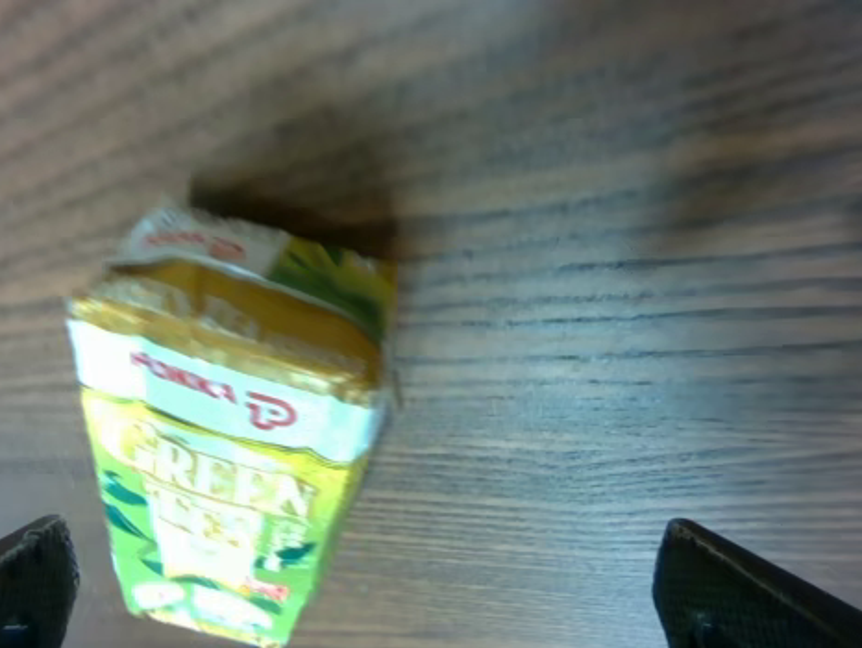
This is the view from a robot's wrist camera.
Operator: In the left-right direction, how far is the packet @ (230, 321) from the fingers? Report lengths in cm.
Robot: 2.2 cm left
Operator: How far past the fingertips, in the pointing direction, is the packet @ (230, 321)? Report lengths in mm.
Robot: 19 mm
